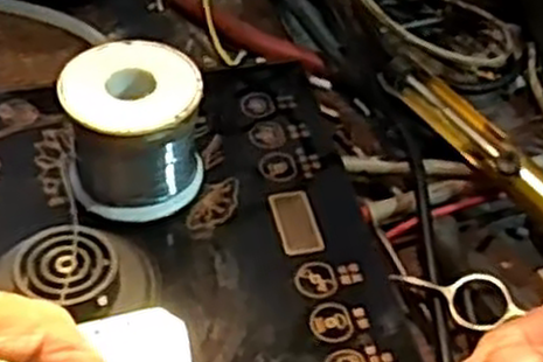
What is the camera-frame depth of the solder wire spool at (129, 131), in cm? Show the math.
Edge pixels: (129, 40), (129, 224)
Actual size across the line of sight ≈ 7.1 cm
Size in pixels = 224 - 40 = 184 px
Focal length ≈ 920 px
Depth = focal length · actual size / size in pixels = 920 · 7.1 / 184 = 35.5 cm
